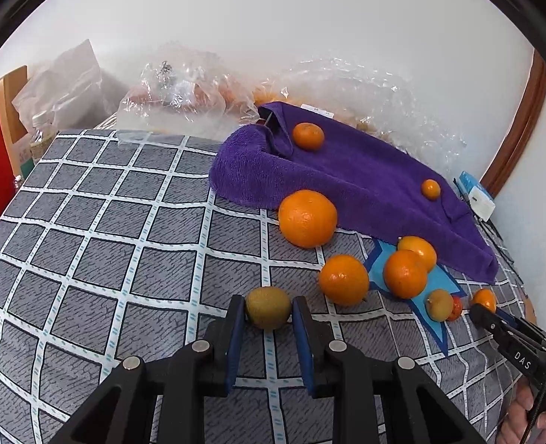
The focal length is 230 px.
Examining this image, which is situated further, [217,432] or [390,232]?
[390,232]

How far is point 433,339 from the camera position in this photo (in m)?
0.132

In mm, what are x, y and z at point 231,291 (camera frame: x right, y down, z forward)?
(-24, 39, 125)

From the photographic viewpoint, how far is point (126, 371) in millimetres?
53

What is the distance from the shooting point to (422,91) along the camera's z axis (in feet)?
1.268

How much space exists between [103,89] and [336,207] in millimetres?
585

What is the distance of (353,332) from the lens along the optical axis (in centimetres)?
12.4

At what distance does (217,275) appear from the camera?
129 mm

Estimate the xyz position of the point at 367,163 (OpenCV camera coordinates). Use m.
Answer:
(0.140, -0.089, 0.315)

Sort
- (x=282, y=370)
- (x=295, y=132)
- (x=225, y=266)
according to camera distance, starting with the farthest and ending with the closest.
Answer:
(x=295, y=132)
(x=225, y=266)
(x=282, y=370)

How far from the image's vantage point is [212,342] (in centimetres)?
7.6

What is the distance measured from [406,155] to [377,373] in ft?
1.236

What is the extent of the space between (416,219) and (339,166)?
0.401ft

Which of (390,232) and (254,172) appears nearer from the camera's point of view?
(254,172)

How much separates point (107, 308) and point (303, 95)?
0.405 metres

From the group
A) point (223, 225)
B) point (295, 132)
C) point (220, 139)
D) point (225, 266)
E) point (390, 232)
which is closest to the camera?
point (225, 266)

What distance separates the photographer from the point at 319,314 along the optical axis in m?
0.129

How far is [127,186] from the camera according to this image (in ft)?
0.529

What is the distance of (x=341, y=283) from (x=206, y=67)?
0.328 metres

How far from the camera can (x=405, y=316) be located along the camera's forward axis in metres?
0.143

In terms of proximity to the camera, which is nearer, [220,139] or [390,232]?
[390,232]

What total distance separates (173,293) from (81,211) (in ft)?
0.344

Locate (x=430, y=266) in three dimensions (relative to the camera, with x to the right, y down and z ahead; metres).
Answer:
(0.141, 0.036, 0.166)
